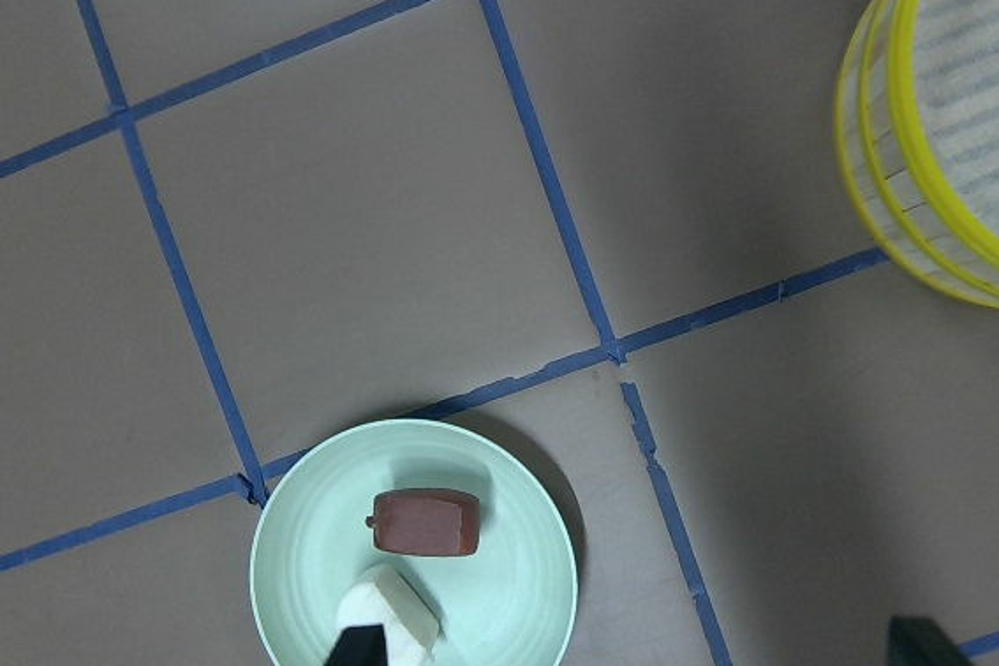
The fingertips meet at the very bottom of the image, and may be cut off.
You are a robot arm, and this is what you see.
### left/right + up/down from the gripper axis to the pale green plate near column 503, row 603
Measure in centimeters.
left: 5.5 cm, then down: 13.4 cm

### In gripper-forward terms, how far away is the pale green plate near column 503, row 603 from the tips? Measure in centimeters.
about 32.6 cm

